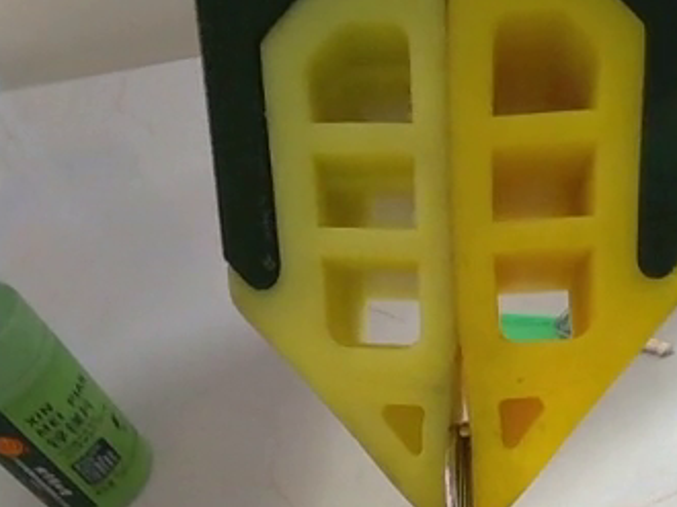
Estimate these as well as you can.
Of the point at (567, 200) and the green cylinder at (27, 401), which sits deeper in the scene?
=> The green cylinder at (27, 401).
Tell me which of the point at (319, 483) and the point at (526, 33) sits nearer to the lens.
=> The point at (526, 33).
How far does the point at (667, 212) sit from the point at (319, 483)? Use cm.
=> Roughly 28.6 cm.
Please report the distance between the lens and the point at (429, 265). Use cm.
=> Roughly 8.6 cm.
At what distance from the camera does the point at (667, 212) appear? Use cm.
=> Roughly 8.2 cm.
